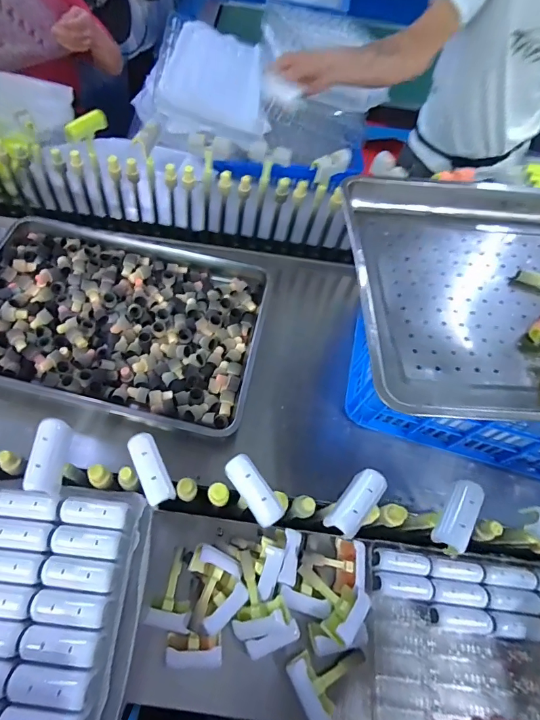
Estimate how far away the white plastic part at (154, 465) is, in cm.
42.1
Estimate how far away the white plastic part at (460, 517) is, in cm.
42.8
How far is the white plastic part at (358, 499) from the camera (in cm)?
42.5
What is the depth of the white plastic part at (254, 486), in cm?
42.0
